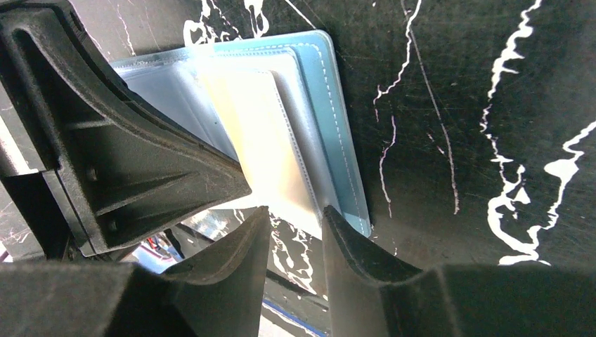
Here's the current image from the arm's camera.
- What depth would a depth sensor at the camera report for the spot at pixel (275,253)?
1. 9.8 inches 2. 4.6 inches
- 1.
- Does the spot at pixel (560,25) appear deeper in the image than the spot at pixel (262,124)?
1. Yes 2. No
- 2.
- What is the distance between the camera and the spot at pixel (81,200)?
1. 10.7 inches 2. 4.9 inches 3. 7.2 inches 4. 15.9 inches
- 2.
